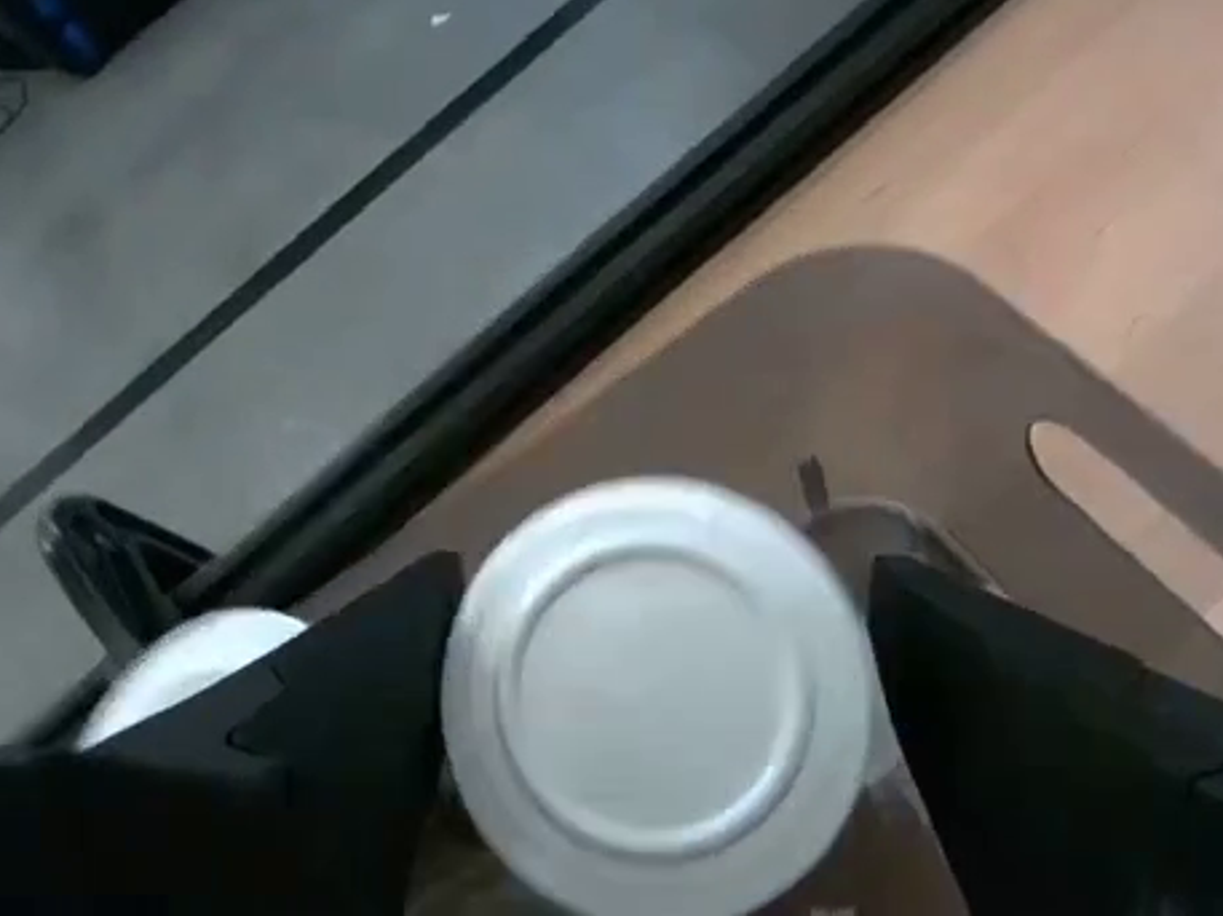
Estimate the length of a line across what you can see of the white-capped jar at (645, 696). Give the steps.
Physical size ≈ 4.5 cm
Opposite edges: (442, 696), (879, 696)
Size in pixels = 879 − 442 = 437 px
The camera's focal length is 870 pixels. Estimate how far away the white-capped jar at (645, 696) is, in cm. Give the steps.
Distance from the camera = focal length × physical size / size in pixels = 870 × 4.5 / 437 = 9.0 cm
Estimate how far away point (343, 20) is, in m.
2.040
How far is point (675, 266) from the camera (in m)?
0.255
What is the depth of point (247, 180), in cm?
188.2
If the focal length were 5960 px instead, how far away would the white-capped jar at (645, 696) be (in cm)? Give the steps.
Distance from the camera = focal length × physical size / size in pixels = 5960 × 4.5 / 437 = 61.4 cm
